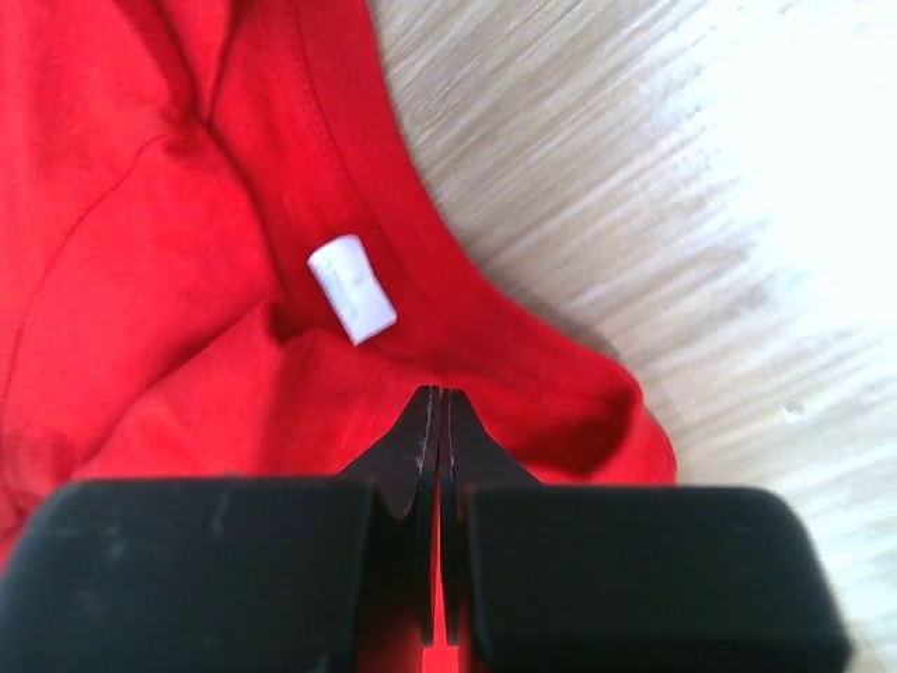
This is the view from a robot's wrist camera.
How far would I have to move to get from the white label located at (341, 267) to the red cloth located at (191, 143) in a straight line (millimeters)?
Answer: My estimate is 49 mm.
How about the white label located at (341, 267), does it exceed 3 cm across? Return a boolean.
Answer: False
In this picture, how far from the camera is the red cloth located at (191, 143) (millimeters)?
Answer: 138 mm, roughly.
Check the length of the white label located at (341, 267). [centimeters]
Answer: I'd say 2.6 cm.
